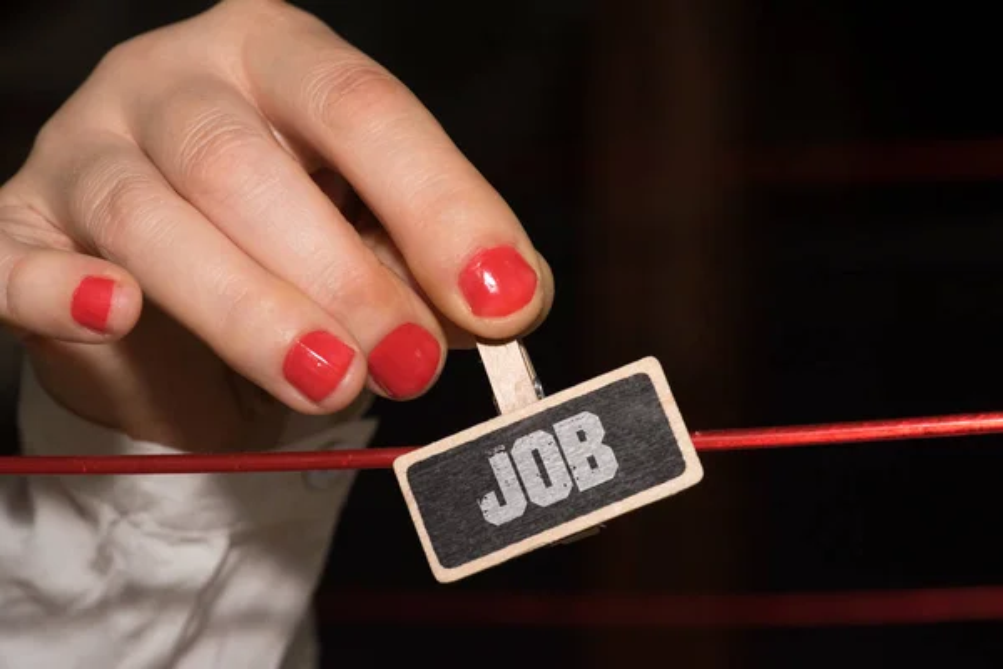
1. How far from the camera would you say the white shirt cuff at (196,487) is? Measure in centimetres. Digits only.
34.5
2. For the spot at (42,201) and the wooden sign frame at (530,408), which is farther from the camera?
spot at (42,201)
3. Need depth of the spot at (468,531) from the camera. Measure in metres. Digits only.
0.258
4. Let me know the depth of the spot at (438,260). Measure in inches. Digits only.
10.1
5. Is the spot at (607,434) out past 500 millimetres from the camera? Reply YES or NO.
NO
